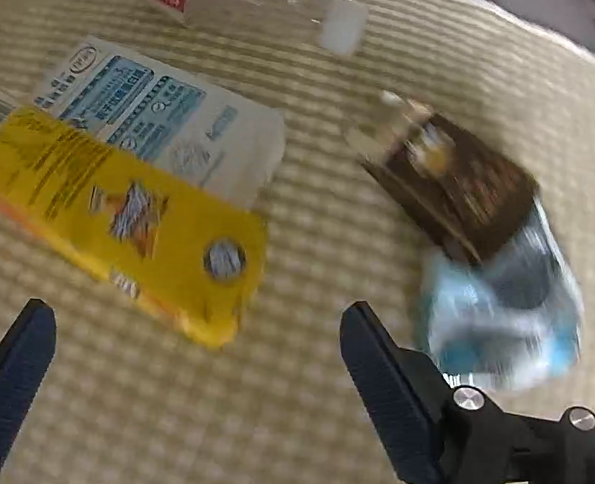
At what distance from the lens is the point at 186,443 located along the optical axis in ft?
0.518

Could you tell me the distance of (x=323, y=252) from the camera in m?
0.191

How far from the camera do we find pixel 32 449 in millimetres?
148

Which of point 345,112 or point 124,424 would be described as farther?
point 345,112

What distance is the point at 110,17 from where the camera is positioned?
0.236m

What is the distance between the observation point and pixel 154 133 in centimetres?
16.4

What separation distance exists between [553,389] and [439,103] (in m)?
0.156

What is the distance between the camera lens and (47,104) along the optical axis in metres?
0.165

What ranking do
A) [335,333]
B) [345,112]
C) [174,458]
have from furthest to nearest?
[345,112], [335,333], [174,458]

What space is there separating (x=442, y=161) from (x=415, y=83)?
0.067 m

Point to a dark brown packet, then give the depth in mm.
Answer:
(456,184), 182 mm

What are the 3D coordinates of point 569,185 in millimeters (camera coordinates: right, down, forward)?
(155, -26, 213)

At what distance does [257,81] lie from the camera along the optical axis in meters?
0.221

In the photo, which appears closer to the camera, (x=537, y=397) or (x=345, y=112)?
(x=537, y=397)

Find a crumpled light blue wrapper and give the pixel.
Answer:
(499, 321)

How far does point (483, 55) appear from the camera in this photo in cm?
24.3

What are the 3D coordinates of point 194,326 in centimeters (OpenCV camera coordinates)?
(-2.9, 2.5, 12.4)

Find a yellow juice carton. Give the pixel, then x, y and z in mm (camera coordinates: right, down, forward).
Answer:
[117, 213], at (-55, -8, 129)

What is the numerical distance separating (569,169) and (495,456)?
206mm

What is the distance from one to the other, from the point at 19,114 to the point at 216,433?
146mm
